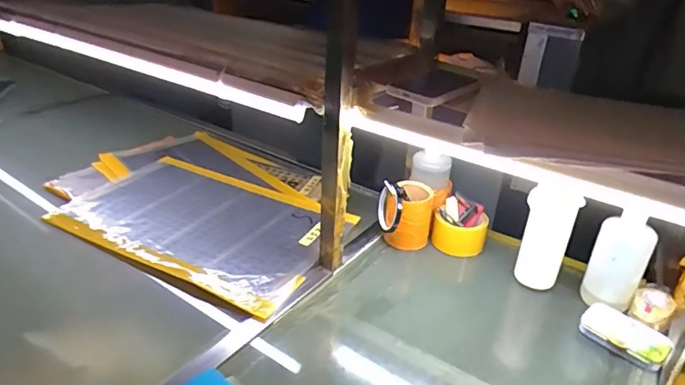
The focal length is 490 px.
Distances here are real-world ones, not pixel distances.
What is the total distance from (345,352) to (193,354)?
0.358 meters

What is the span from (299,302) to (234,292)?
0.099m

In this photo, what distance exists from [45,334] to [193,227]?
0.280 metres

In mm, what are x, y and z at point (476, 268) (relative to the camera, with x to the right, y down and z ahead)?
(241, 138, 879)

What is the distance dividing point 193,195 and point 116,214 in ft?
0.470

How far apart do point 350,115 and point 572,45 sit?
1.094m

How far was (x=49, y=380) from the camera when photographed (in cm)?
58.8

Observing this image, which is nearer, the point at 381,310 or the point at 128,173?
the point at 381,310

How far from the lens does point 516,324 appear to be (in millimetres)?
827

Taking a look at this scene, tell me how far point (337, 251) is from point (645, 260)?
0.458 metres

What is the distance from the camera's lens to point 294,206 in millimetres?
949

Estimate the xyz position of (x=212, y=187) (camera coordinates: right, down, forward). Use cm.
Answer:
(-26.1, -1.0, 98.1)

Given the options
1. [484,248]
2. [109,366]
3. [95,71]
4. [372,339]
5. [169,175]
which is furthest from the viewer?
[95,71]

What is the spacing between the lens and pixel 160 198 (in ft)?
2.941

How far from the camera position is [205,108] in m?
1.237

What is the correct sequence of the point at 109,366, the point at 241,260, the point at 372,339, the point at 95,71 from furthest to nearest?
the point at 95,71 → the point at 241,260 → the point at 372,339 → the point at 109,366

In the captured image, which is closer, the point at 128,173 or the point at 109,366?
the point at 109,366

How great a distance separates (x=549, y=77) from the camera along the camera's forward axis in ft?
5.216

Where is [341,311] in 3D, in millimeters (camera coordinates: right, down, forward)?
(-1, 180, 736)

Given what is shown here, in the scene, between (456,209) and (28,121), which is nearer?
(456,209)

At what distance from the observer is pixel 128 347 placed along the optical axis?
25.45 inches

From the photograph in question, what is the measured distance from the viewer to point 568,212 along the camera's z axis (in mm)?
745

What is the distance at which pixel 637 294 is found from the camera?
73.1 cm
